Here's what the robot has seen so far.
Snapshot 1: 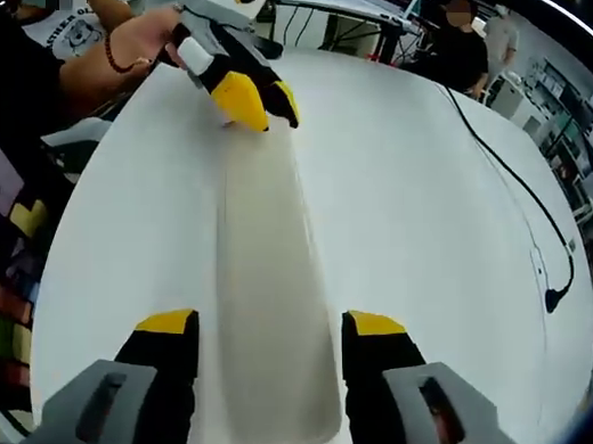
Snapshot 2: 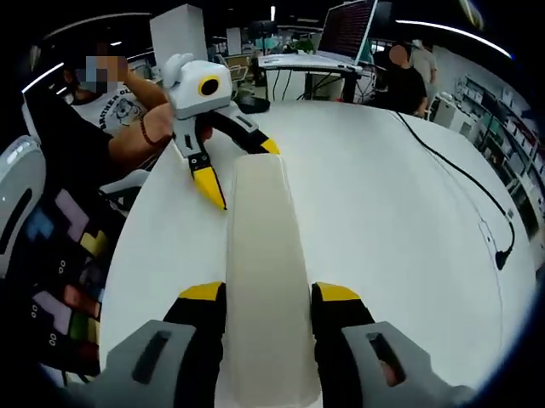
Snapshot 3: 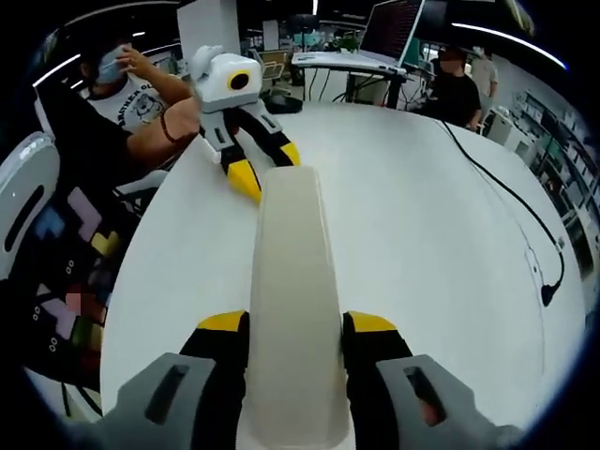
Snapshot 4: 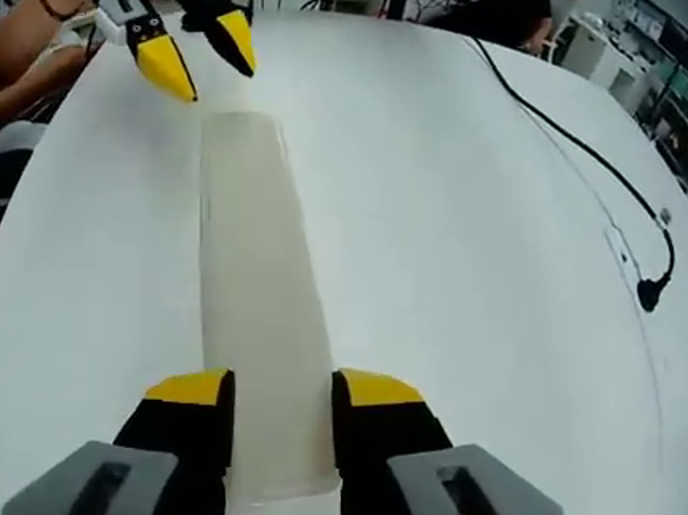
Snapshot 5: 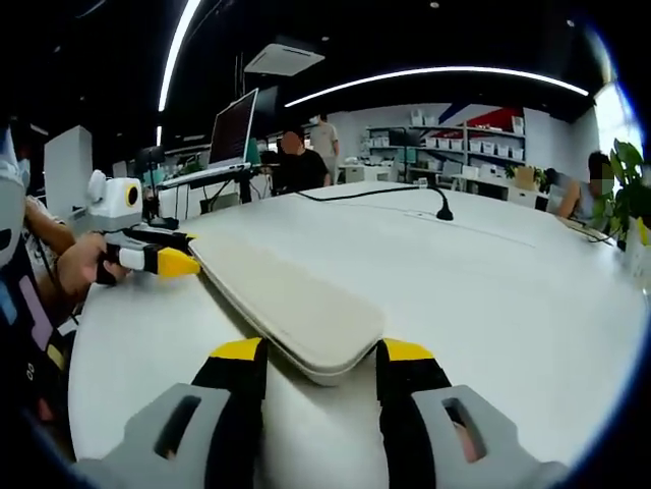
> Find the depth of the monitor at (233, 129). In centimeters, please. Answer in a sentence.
From where the picture was taken, the monitor at (233, 129) is about 59.9 centimetres away.
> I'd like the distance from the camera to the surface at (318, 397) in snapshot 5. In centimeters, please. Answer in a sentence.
The camera sees the surface at (318, 397) in snapshot 5 at a depth of 9.4 centimetres.
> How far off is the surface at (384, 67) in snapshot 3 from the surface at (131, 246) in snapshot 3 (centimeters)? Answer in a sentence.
Taking depth into account, the surface at (131, 246) in snapshot 3 and the surface at (384, 67) in snapshot 3 are 55.3 centimetres apart.
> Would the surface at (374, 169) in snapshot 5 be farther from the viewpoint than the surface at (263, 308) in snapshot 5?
yes
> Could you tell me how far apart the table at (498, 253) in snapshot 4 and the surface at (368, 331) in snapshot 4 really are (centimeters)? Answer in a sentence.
The table at (498, 253) in snapshot 4 and the surface at (368, 331) in snapshot 4 sit about 12.4 centimetres from each other.
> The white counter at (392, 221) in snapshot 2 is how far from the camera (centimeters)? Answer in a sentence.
As far as I can tell, the white counter at (392, 221) in snapshot 2 is 17.3 centimetres from the camera.
